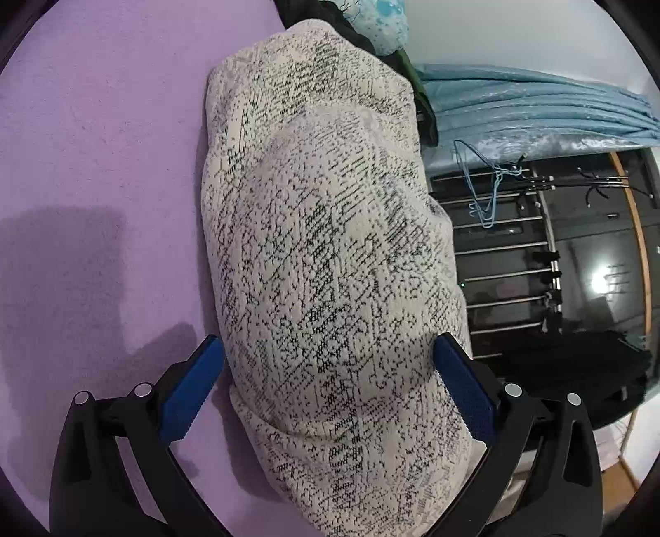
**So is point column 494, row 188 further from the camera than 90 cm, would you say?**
no

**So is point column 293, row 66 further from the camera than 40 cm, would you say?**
no

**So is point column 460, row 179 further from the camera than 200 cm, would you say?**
no

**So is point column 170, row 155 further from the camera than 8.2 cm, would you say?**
yes

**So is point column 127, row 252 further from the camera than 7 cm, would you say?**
yes

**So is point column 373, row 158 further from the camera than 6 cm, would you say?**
yes

